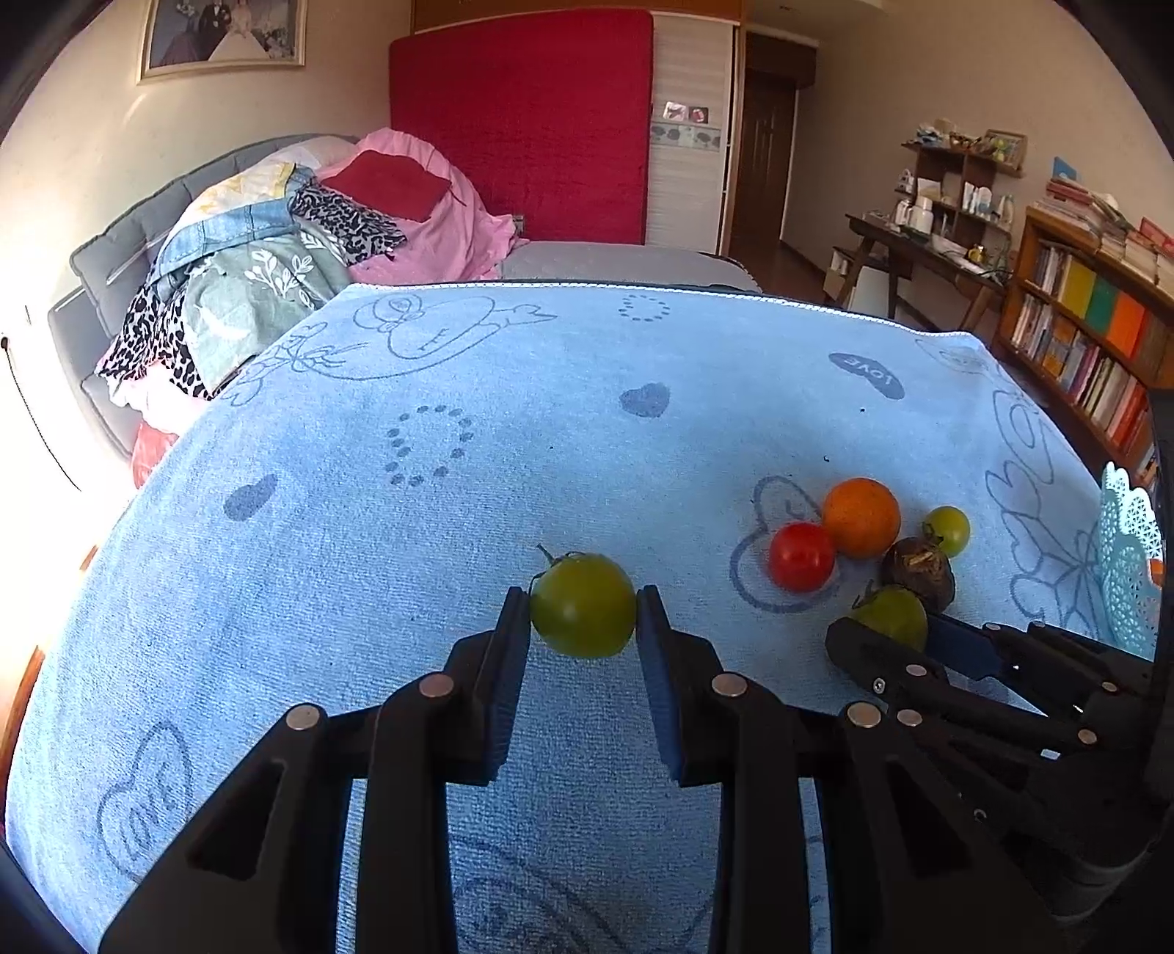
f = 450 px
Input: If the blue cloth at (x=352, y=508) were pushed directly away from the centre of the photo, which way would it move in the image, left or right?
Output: left
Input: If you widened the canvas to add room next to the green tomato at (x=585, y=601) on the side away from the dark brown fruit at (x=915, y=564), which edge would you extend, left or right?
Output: left
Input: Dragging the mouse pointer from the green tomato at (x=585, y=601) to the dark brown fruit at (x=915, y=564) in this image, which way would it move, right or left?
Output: right
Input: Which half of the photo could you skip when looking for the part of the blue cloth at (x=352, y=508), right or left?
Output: right
